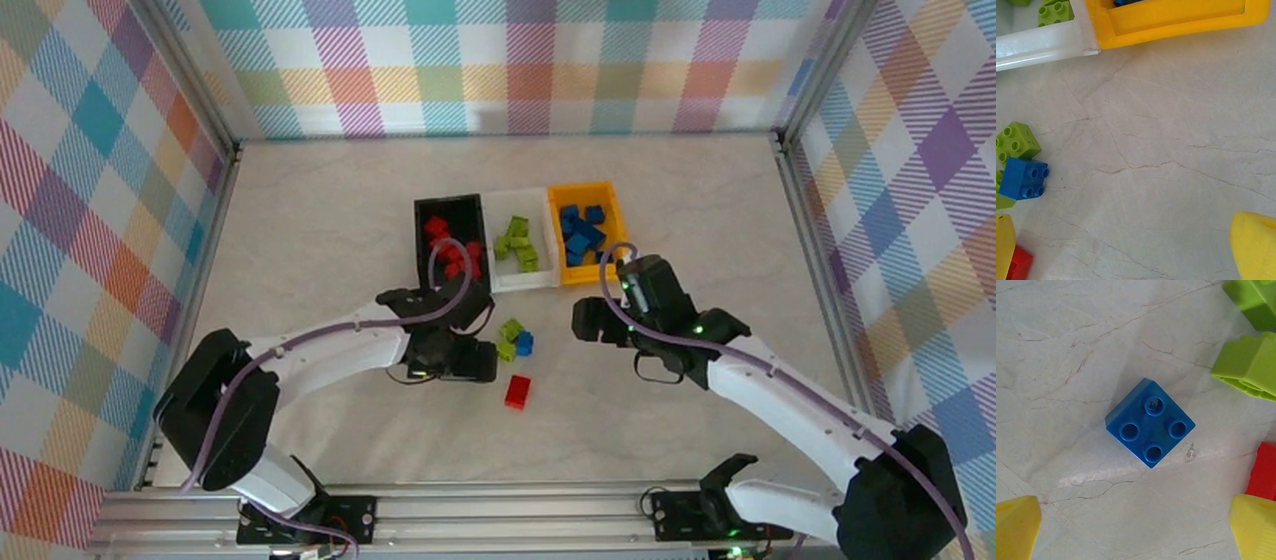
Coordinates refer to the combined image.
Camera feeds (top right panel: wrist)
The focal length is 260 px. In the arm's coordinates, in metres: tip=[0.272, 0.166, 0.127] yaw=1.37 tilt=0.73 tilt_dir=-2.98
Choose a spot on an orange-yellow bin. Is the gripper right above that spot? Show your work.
Orange-yellow bin: at (1173, 24)
Going straight down, the gripper lands at: (1166, 204)
Error right in the picture ≈ 0.017 m
Error up in the picture ≈ 0.125 m
Picture right, in the arm's axes = (cos(yaw), sin(yaw)) = (cos(1.37), sin(1.37)) = (0.199, 0.980)
Picture up, in the arm's axes = (-sin(yaw), cos(yaw)) = (-0.980, 0.199)
Move = error right × picture right + error up × picture up = 0.017 × (0.199, 0.980) + 0.125 × (-0.980, 0.199) = (-0.119, 0.042) m
Goal = tip + move = (0.272, 0.166) + (-0.119, 0.042) = (0.153, 0.208) m
Distance to move = √((-0.119)² + 0.042²) = 0.126 m
Lined up (within 0.02 m)? 0.126 ≥ 0.02, so no
